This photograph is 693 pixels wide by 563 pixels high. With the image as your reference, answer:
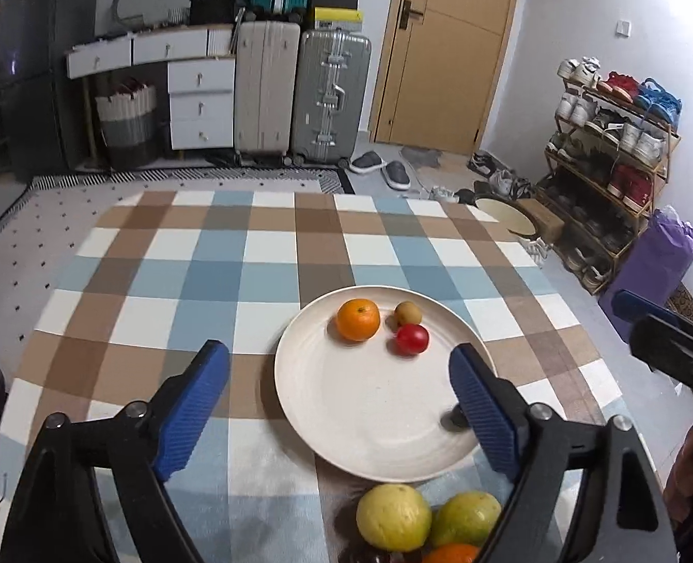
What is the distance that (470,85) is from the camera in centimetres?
193.2

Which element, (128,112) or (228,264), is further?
(128,112)

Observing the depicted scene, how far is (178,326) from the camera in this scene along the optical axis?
0.921 ft

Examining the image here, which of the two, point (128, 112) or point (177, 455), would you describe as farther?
point (128, 112)

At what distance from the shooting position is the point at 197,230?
1.292 ft

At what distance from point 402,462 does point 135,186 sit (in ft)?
5.370

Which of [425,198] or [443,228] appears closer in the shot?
[443,228]

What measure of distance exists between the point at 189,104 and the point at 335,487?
66.02 inches

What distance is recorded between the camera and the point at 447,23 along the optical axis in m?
1.565

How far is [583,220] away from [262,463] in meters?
1.644

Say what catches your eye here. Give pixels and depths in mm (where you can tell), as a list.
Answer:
- shoe rack (615,153)
- white plate (364,425): 241 mm
- kiwi (407,314): 309 mm
- red tomato (411,340): 288 mm
- dark fruit (369,560)

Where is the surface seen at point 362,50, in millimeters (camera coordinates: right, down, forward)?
(86, -1107, 1242)

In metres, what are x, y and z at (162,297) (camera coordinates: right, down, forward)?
(-0.198, 0.020, 0.302)

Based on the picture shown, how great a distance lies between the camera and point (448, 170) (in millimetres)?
1988

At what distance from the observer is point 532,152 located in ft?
5.981

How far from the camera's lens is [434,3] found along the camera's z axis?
1449mm

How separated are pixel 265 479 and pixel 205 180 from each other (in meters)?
1.501

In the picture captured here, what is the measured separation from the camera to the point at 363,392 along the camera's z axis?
0.264 meters
